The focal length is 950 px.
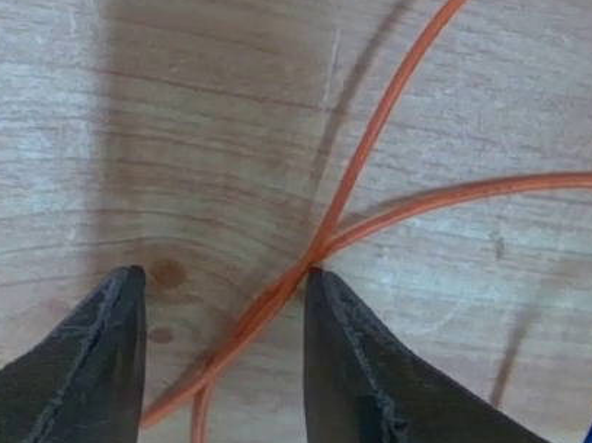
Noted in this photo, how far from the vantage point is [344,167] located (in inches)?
5.81

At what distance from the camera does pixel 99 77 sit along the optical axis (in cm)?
13.9

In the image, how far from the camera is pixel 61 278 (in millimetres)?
151

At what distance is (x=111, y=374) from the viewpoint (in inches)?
3.94

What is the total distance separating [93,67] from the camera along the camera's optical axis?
139mm

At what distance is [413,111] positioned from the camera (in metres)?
0.145

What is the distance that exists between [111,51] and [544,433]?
0.099 metres

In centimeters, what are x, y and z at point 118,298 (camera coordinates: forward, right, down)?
(12.4, -2.4, 1.0)

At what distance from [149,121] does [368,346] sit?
5.4 centimetres

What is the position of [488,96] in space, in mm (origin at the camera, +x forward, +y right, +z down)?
(145, 29, -19)

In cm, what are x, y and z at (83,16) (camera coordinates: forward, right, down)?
(13.6, -3.1, -3.0)

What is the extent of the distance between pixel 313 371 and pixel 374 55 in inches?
1.86

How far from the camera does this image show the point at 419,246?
154 mm

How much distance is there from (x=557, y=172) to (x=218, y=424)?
70 millimetres

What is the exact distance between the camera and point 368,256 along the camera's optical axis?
0.504 feet

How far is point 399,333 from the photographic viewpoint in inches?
6.26
